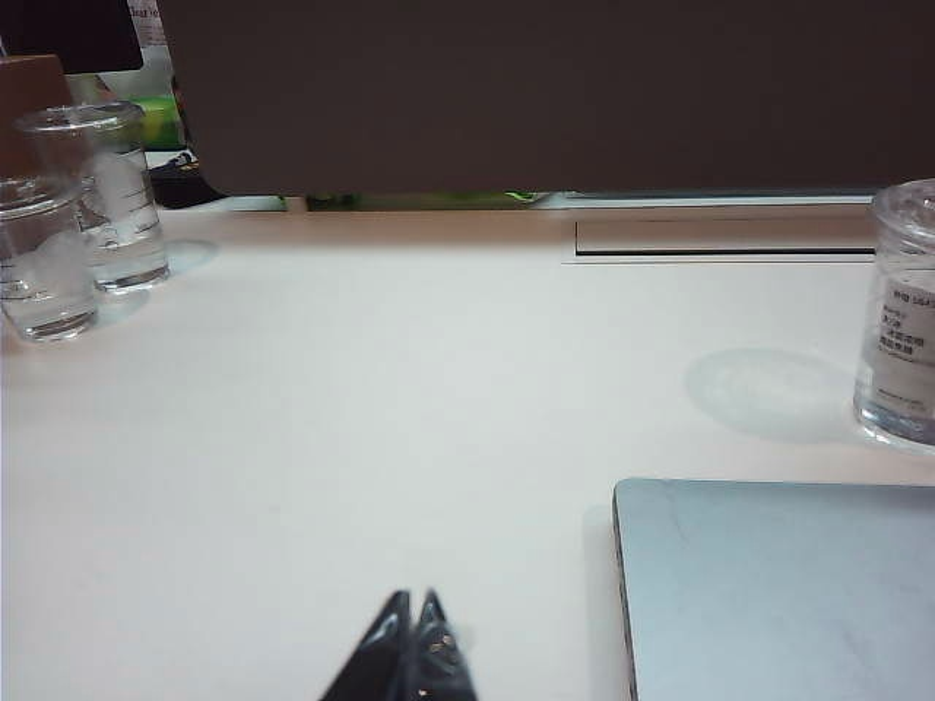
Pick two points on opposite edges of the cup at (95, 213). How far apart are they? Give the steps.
True size ≈ 15.1 cm
Edge pixels: (77, 105), (108, 291)
Size in the image = √((108 − 77)² + (291 − 105)²) = 189 px
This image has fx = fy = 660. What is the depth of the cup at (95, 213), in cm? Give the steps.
Depth = focal length × true size ÷ size in the image = 660 × 15.1 ÷ 189 = 52.7 cm
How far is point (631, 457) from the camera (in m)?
0.35
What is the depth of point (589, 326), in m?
0.48
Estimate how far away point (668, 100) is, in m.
0.64
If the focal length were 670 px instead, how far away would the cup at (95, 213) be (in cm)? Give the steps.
Depth = focal length × true size ÷ size in the image = 670 × 15.1 ÷ 189 = 53.5 cm
